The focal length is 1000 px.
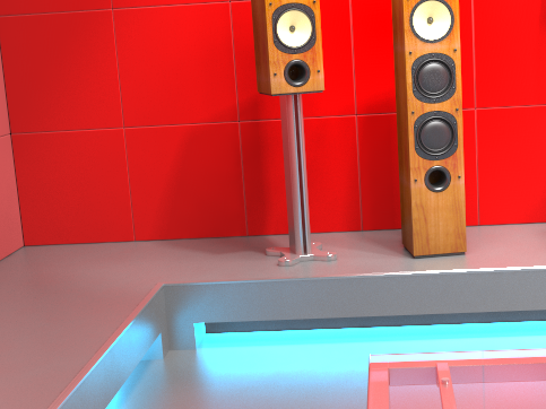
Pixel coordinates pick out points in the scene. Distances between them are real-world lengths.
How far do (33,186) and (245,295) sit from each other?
1332mm

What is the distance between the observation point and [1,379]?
271cm

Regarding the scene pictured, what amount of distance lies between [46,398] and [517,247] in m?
1.99

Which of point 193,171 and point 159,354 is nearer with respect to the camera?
point 159,354

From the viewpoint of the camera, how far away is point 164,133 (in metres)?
4.33

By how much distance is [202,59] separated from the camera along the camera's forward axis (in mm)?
4258

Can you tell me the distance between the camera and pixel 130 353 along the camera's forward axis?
3.14m

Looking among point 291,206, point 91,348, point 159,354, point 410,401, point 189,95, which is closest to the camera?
point 410,401

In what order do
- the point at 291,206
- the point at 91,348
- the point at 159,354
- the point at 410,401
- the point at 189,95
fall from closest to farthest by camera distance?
the point at 410,401 → the point at 91,348 → the point at 159,354 → the point at 291,206 → the point at 189,95

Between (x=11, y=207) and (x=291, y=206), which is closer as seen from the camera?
(x=291, y=206)

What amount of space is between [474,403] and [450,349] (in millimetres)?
2365

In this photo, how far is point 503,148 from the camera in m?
4.19

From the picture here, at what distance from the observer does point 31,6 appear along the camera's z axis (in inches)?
169

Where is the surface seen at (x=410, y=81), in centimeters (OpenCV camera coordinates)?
(50, -44, 362)

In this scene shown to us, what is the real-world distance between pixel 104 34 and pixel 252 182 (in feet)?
2.89

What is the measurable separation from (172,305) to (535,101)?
1732mm

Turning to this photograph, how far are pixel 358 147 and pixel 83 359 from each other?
1818 millimetres

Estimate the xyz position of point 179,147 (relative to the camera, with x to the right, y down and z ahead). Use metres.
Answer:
(-0.40, -0.24, 4.34)

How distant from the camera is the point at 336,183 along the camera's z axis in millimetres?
4291

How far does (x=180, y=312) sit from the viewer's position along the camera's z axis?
143 inches

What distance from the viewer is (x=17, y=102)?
4.38m

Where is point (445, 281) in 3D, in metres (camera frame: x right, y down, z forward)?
(0.61, 0.27, 3.51)

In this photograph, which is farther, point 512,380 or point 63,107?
point 63,107
